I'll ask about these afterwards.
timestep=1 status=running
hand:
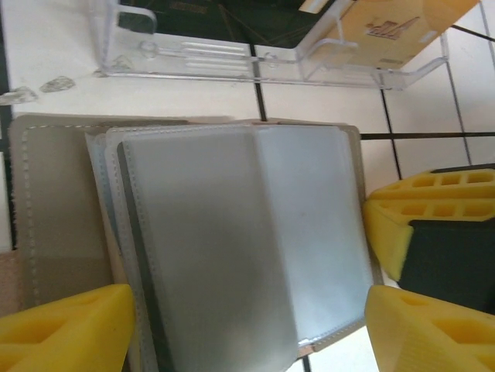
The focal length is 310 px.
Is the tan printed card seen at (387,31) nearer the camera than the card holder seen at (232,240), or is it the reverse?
the card holder

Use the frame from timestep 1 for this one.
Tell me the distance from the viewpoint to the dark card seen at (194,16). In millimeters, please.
119 mm

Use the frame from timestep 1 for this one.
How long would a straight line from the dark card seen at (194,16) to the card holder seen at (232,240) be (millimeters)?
89 mm

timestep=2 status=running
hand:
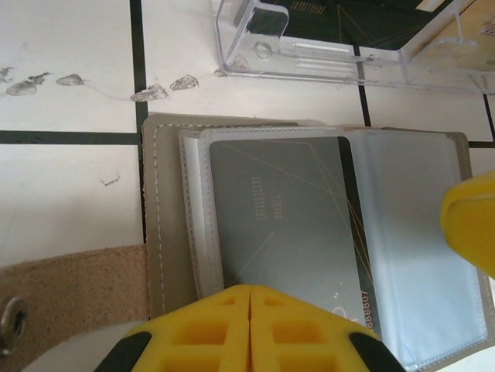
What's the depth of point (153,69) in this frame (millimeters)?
105 mm

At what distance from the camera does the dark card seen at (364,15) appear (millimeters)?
124 mm

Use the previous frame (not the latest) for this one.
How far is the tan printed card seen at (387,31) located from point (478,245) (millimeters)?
119 mm

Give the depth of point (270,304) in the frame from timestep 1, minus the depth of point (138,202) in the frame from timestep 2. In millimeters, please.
26 mm

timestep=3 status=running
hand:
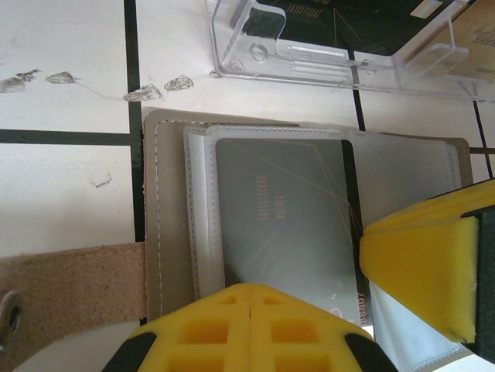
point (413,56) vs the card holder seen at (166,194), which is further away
point (413,56)

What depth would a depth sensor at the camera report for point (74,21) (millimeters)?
95 mm

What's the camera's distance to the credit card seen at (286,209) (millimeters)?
104 mm

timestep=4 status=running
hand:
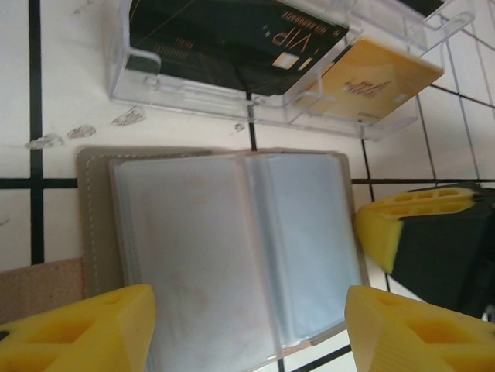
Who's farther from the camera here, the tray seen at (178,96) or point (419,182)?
point (419,182)

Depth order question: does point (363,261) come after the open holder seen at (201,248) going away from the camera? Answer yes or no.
yes

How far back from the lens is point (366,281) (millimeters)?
192 mm

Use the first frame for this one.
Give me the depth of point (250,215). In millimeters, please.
124 mm

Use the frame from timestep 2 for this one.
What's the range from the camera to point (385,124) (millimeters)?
145 mm

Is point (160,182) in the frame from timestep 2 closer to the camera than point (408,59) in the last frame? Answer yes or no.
yes

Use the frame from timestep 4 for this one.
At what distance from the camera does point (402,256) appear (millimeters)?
163 mm

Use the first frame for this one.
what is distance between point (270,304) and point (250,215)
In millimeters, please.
37 mm

